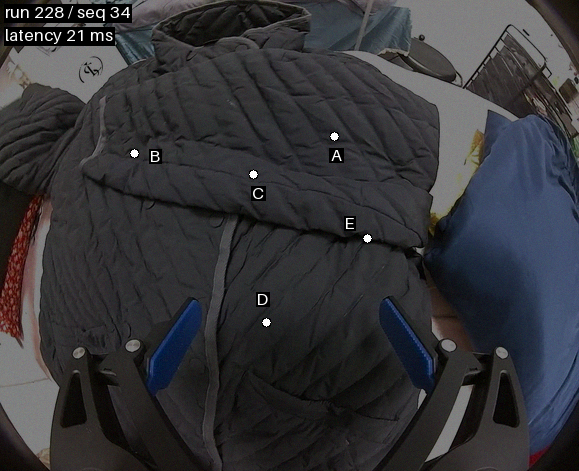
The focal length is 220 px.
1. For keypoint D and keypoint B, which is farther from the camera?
keypoint B
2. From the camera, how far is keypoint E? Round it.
about 7 inches
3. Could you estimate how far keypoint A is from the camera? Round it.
about 7 inches
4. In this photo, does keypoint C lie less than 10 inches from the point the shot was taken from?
yes
